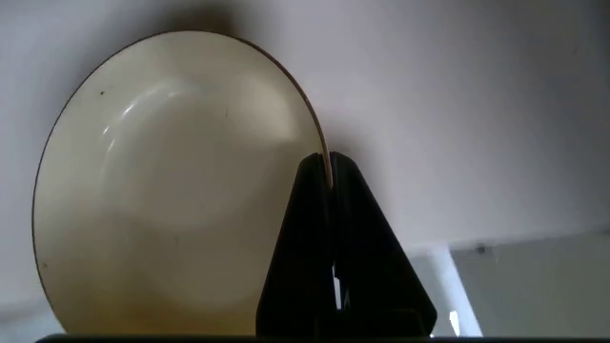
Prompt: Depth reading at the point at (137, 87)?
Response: about 16.9 centimeters

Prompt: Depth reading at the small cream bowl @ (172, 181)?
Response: about 17.5 centimeters

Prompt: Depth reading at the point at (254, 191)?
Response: about 16.6 centimeters

